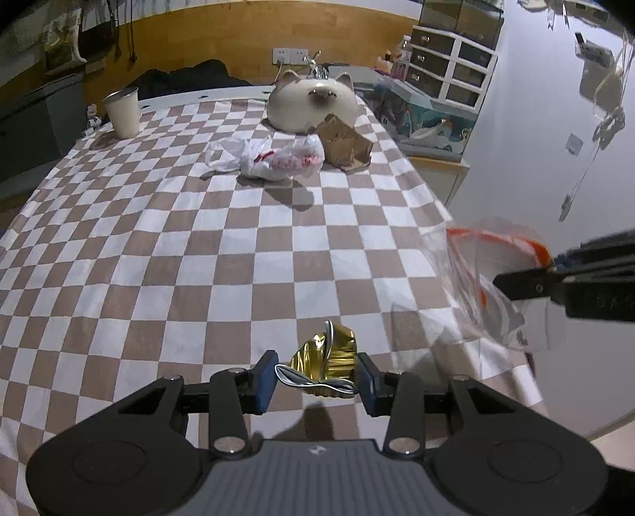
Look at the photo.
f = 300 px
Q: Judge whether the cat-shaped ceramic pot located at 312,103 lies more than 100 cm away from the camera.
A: no
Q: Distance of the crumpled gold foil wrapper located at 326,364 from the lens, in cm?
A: 15.5 cm
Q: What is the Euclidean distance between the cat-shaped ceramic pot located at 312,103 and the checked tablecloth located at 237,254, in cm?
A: 34.2 cm
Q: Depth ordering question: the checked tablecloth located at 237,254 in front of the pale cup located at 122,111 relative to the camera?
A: yes
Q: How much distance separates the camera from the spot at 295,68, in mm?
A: 1158 mm
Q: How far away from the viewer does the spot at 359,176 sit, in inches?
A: 16.4 in
